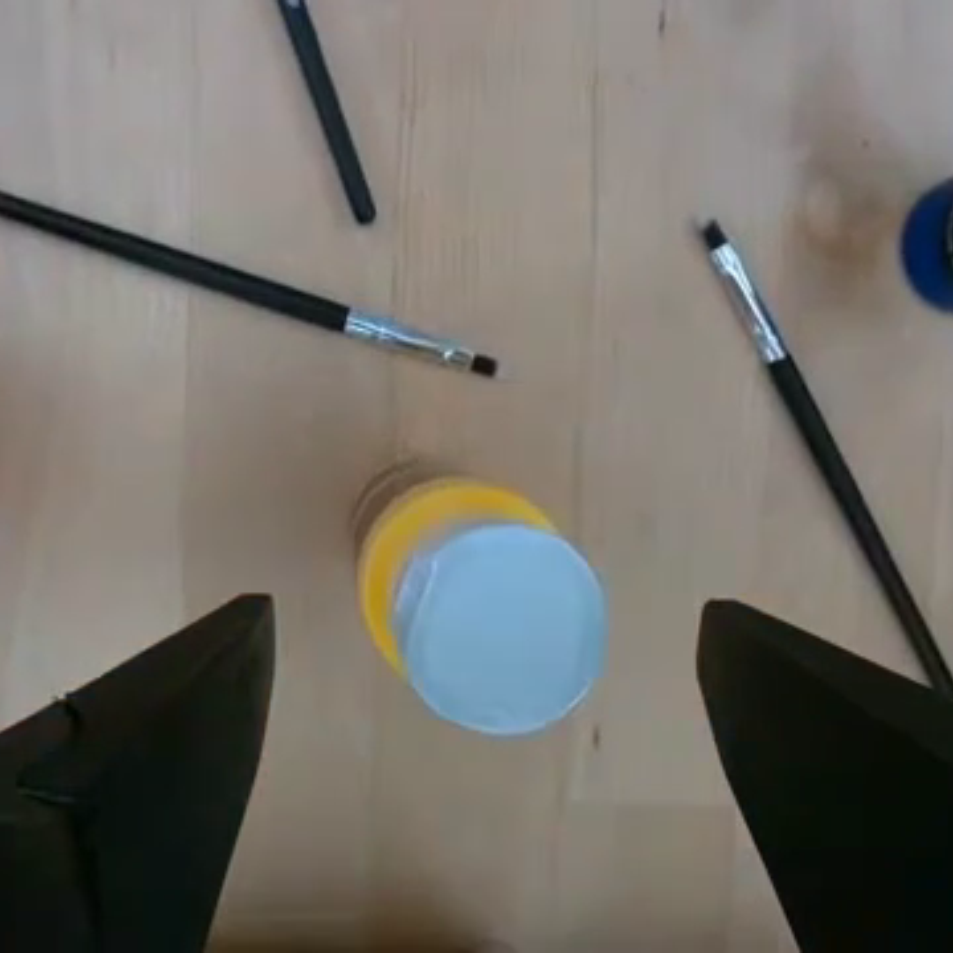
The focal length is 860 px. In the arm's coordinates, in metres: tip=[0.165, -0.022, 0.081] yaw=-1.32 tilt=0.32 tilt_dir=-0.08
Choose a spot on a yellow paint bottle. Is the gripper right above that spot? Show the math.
Yellow paint bottle: at (475, 607)
Going straight down, the gripper lands at: (484, 634)
Error right in the image ≈ -0.001 m
Error up in the image ≈ 0.004 m
Image right, in the arm's axes = (cos(yaw), sin(yaw)) = (cos(-1.32), sin(-1.32)) = (0.248, -0.969)
Image up, in the arm's axes = (-sin(yaw), cos(yaw)) = (0.969, 0.248)
Move = error right × image right + error up × image up = -0.001 × (0.248, -0.969) + 0.004 × (0.969, 0.248) = (0.004, 0.002) m
New position = tip + move = (0.165, -0.022) + (0.004, 0.002) = (0.169, -0.020) m
Length of the move = √(0.004² + 0.002²) = 0.004 m
Lined up (within 0.02 m)? 0.004 < 0.02, so yes
